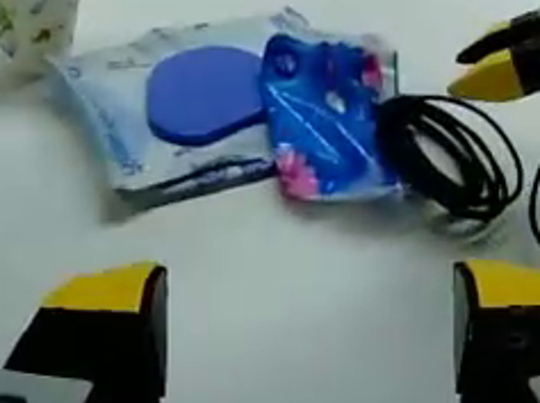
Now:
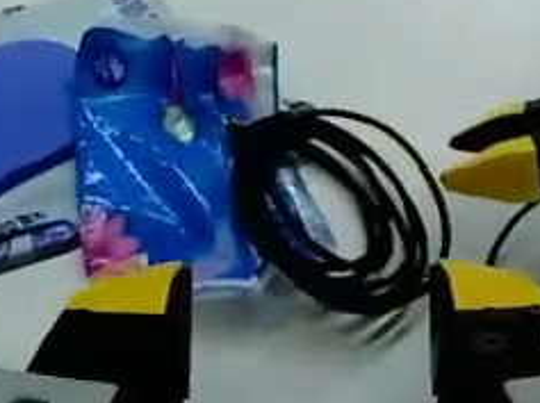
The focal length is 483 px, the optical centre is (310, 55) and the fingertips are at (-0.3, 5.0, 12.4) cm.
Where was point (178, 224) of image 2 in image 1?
[340, 160]
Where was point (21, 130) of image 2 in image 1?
[222, 102]
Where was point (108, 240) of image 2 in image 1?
[296, 168]
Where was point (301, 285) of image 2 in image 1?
[431, 197]
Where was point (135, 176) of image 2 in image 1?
[311, 130]
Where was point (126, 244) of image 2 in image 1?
[307, 171]
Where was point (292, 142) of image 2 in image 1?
[410, 117]
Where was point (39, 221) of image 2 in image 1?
[243, 159]
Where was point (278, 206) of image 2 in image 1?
[411, 149]
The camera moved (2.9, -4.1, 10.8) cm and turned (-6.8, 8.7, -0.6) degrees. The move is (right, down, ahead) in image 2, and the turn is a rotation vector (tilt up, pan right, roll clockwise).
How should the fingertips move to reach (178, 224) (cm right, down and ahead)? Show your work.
Match in image 1: (340, 160)
Lens distortion: too large to triangulate
Depth ~ 18.7 cm
Right of the camera ~ -5.5 cm
Down from the camera ~ 7.0 cm
From the fingertips = (right, down, depth) - fingertips = (-5.5, 7.0, 18.7) - (-0.3, 5.0, 12.4) = (-5.2, 2.0, 6.3) cm
If I closed now, would that point be between the fingertips? no
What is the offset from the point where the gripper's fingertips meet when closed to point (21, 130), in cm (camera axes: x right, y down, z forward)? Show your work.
Match in image 1: (222, 102)
Lens distortion: too large to triangulate
Depth ~ 18.7 cm
Right of the camera ~ -13.0 cm
Down from the camera ~ 3.4 cm
From the fingertips = (right, down, depth) - fingertips = (-13.0, 3.4, 18.7) - (-0.3, 5.0, 12.4) = (-12.7, -1.6, 6.3) cm
If I closed now, would that point be between the fingertips? no
